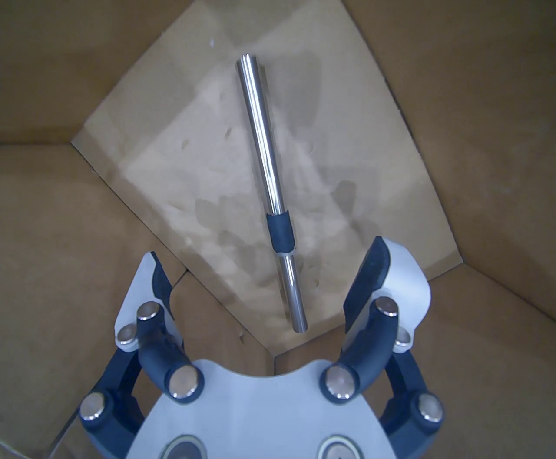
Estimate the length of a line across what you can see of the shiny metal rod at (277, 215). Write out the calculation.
Actual size ≈ 22.6 cm
Opposite edges: (247, 54), (300, 332)
Apparent size = √((300 - 247)² + (332 - 54)²) = 283 px
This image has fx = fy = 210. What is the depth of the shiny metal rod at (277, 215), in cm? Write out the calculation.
Distance from the camera = focal length · actual size / apparent size = 210 · 22.6 / 283 = 16.8 cm
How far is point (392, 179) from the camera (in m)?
0.16
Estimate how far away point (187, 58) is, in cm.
13.9
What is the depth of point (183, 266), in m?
0.20
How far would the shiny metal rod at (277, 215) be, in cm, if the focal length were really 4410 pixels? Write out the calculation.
Distance from the camera = focal length · actual size / apparent size = 4410 · 22.6 / 283 = 352.2 cm
